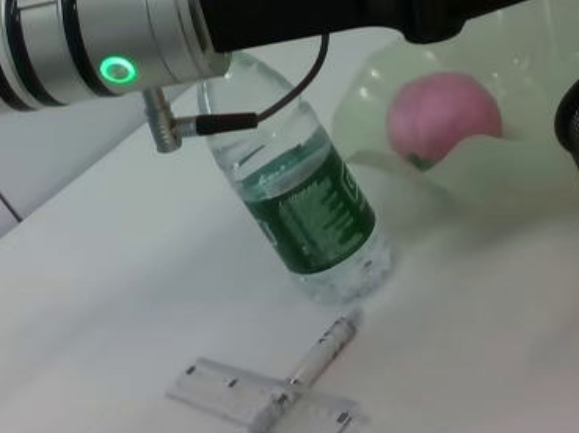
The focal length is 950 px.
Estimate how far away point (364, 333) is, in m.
0.506
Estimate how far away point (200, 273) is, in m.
0.655
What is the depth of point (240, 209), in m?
0.704
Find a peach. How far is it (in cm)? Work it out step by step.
Location: (443, 120)
Edges: (388, 138), (490, 94)
Size in the image = sqrt((490 - 388)^2 + (138 - 94)^2) = 111 px
Real size ≈ 6.6 cm
Distance from the camera = focal length * real size / size in the image = 950 * 6.6 / 111 = 56.5 cm
